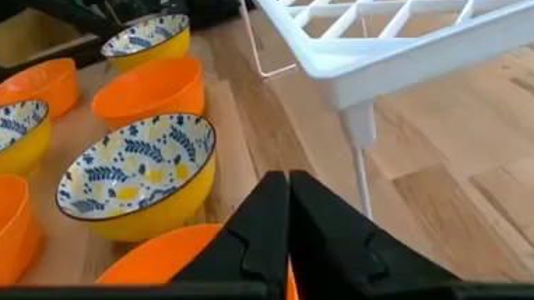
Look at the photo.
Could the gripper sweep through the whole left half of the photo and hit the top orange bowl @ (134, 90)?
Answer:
Yes
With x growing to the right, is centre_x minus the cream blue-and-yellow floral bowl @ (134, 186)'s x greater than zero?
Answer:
Yes
